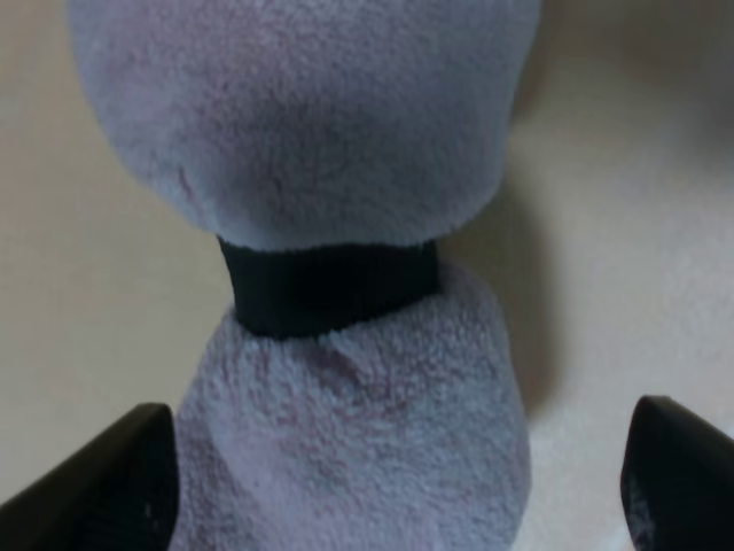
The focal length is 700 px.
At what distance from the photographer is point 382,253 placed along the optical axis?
0.491 ft

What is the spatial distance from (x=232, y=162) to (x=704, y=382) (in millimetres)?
174

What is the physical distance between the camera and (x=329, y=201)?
0.134 m

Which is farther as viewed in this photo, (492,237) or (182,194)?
(492,237)

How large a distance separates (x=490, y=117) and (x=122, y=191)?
5.01 inches

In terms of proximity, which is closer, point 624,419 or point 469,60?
point 469,60

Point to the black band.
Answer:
[327, 288]

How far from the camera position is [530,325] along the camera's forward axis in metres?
0.230

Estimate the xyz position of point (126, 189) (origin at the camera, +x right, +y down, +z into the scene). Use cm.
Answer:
(-7.5, -2.6, 22.0)

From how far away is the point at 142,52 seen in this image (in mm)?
125

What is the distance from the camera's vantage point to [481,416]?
0.161 metres

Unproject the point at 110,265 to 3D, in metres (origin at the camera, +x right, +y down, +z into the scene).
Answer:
(-0.084, -0.002, 0.231)

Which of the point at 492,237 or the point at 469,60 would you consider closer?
the point at 469,60

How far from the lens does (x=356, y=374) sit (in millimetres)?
151

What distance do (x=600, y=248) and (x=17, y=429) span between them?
0.226 meters

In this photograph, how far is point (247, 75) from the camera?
0.123 meters

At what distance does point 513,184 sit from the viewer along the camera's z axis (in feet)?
0.704

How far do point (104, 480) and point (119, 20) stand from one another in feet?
0.263
